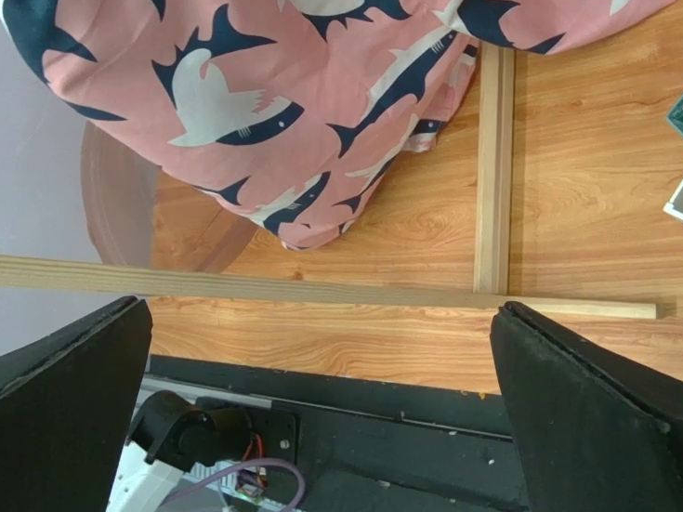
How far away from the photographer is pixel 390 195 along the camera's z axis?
669 millimetres

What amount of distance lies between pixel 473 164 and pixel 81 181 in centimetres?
65.2

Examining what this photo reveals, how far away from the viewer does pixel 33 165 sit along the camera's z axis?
2.934 feet

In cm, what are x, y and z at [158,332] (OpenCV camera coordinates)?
(-29.3, 12.1, 95.1)

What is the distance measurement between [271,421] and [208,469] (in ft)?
0.428

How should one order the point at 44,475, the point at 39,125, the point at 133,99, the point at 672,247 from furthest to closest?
the point at 39,125 → the point at 672,247 → the point at 133,99 → the point at 44,475

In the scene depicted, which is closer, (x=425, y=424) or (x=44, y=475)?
(x=44, y=475)

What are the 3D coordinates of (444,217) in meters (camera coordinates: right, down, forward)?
(0.106, -0.040, 0.622)

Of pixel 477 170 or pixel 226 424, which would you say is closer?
pixel 477 170

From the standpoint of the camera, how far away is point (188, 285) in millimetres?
287

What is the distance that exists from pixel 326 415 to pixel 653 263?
1.253 ft

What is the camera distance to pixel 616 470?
8.6cm

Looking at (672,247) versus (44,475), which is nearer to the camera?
(44,475)

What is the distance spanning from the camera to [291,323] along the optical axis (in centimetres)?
75.3

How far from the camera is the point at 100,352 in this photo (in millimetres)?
117

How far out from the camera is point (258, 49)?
0.426 metres

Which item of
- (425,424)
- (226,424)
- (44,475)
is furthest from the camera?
(226,424)

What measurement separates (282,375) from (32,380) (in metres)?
0.679

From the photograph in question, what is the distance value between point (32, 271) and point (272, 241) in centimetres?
55.8

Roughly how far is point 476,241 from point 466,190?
75mm

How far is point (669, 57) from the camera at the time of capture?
49.3cm

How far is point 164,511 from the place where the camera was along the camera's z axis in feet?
2.898

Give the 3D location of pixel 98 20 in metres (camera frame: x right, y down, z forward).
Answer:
(-0.147, -0.142, 0.349)
